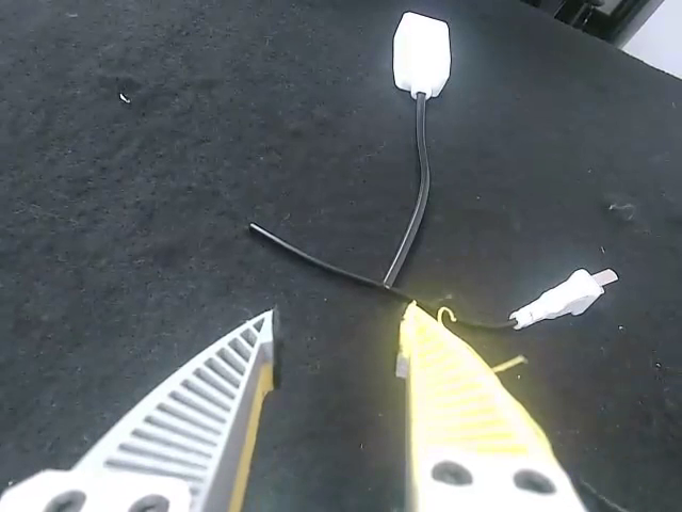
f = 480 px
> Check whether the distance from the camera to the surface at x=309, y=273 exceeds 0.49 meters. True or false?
False.
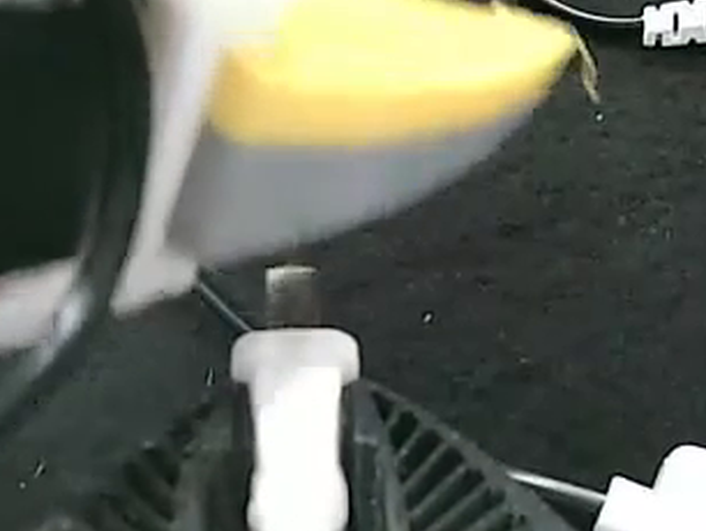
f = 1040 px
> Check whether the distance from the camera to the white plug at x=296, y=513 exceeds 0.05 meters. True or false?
True.
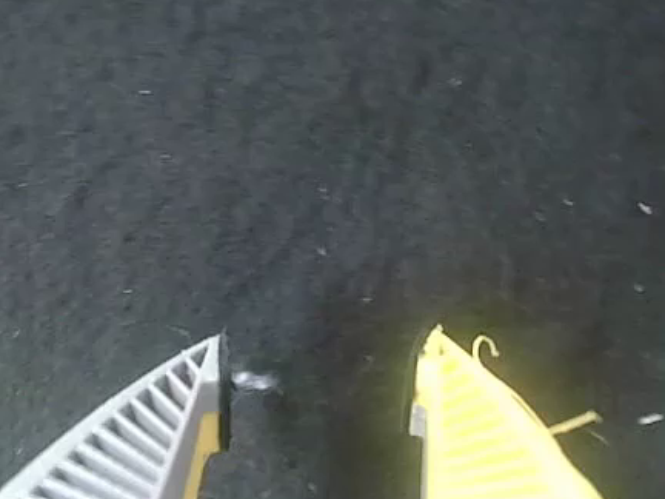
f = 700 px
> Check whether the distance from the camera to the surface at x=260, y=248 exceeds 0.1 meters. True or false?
True.
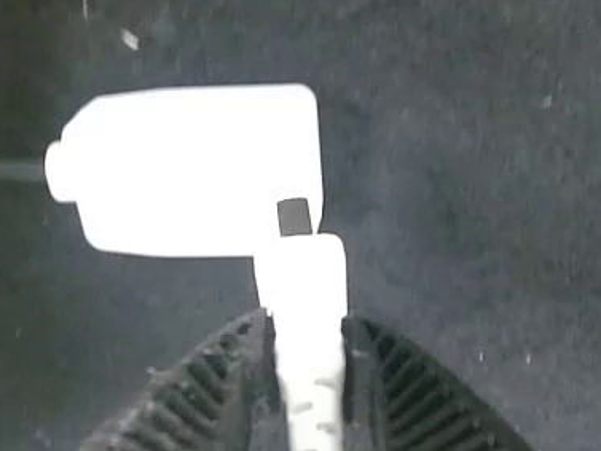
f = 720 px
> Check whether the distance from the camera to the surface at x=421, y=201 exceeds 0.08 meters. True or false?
True.
